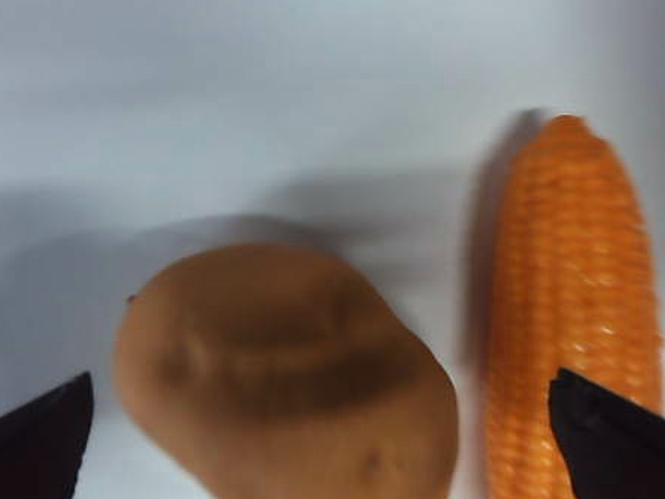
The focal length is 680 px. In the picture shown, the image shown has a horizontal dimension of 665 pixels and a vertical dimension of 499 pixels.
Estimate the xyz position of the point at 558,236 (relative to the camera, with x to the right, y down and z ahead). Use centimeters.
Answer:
(6.4, -0.4, 19.4)

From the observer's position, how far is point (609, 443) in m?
0.110

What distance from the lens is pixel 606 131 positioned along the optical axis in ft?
0.798

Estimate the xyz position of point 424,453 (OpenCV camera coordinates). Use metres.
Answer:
(0.023, 0.052, 0.172)

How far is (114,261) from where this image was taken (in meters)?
0.201

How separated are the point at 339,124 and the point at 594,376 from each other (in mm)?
108

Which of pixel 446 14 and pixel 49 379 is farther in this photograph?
pixel 446 14

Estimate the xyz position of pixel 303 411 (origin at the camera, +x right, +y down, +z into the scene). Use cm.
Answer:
(-0.7, 3.9, 16.0)

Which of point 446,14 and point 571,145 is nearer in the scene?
point 571,145

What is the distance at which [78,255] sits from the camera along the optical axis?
19.8 centimetres

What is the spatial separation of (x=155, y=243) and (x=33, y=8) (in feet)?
0.251

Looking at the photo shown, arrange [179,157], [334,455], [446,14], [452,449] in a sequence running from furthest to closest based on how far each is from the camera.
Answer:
[446,14], [179,157], [452,449], [334,455]

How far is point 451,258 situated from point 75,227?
12.0cm

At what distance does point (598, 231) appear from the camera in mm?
193

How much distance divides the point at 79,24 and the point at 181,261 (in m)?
0.078

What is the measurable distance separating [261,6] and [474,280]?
113mm

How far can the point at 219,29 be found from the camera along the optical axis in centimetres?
21.1

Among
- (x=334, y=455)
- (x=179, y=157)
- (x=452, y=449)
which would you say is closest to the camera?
(x=334, y=455)

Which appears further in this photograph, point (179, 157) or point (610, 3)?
point (610, 3)

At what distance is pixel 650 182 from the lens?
0.247m

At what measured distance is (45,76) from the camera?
198 mm

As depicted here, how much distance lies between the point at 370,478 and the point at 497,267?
0.081 m

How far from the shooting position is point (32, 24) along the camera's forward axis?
197 mm
